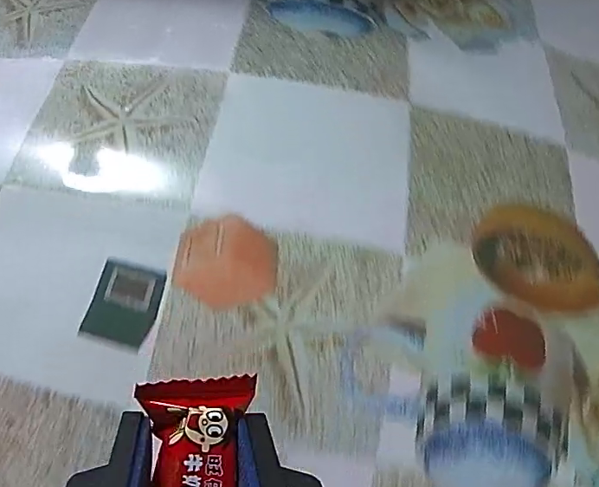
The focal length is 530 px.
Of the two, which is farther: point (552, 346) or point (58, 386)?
point (552, 346)

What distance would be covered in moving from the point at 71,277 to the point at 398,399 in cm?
10.2

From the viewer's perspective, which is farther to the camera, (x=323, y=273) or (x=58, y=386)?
(x=323, y=273)

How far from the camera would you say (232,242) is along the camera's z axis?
0.158 metres

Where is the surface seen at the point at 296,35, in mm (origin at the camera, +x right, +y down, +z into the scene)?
(2, -82, 200)

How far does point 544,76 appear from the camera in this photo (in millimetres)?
207

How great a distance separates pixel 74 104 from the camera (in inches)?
6.98

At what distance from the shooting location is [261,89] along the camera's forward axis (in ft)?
0.610

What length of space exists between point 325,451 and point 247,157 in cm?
9.4

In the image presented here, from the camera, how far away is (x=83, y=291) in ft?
0.480

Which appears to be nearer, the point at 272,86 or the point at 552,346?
the point at 552,346

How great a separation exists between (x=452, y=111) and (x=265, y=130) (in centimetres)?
7.1

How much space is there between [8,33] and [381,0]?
0.536 ft

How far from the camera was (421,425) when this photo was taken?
140 millimetres

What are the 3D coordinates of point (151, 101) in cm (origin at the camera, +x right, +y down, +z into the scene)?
(-5.1, -5.1, 18.0)

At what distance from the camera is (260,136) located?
176 mm

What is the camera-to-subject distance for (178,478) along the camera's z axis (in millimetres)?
106
